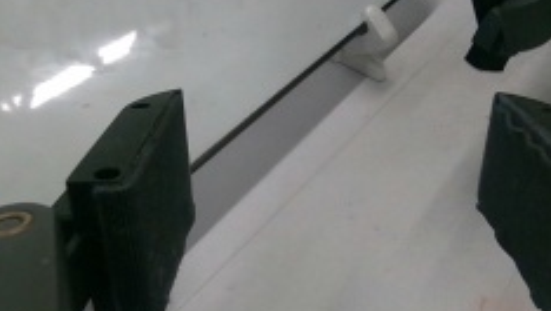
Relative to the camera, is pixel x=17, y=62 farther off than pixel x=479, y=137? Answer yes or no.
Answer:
no
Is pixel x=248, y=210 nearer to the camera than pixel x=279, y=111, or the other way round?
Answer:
pixel x=248, y=210
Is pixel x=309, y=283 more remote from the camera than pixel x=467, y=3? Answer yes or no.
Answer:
no
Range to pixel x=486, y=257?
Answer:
about 20.5 cm
